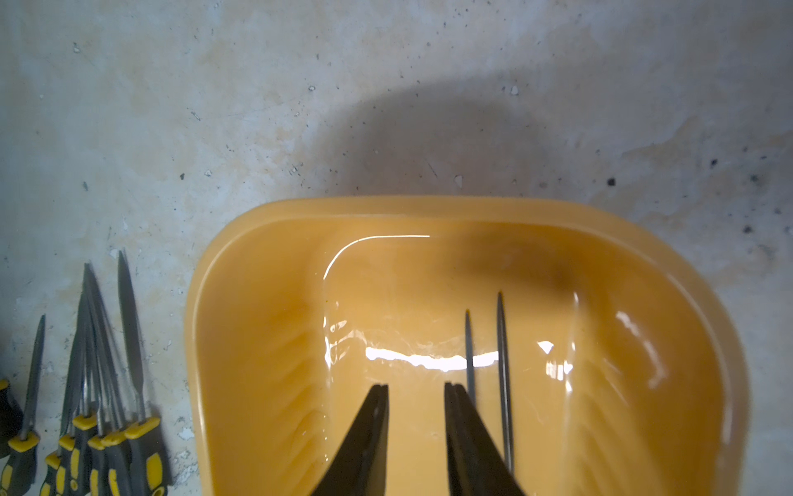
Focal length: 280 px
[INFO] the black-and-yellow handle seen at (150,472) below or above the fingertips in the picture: below
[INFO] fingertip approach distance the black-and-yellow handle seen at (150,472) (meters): 0.045
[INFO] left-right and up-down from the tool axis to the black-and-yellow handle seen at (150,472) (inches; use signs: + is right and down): [-7.3, 5.4]
